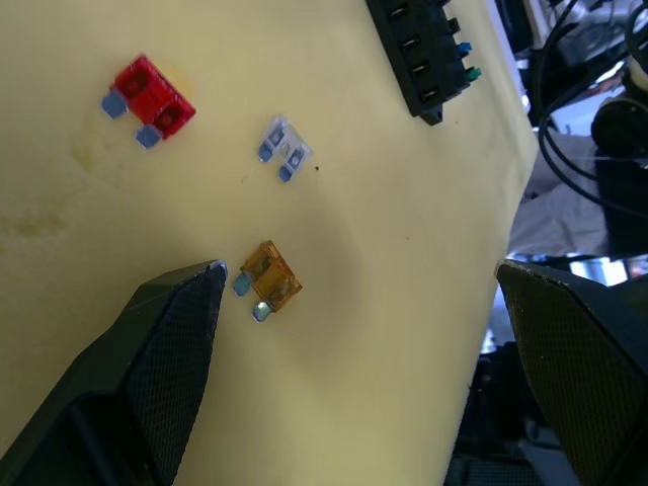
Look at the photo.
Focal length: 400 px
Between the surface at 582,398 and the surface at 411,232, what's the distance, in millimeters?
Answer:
About 134 mm apart.
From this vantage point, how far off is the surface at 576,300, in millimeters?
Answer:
71 mm, roughly.
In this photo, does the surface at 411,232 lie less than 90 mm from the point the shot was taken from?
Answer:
No.
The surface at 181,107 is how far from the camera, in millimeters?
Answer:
I'd say 101 mm.
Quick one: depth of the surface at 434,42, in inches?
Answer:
About 8.8 in from the camera.
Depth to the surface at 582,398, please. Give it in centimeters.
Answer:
About 6.8 cm from the camera.
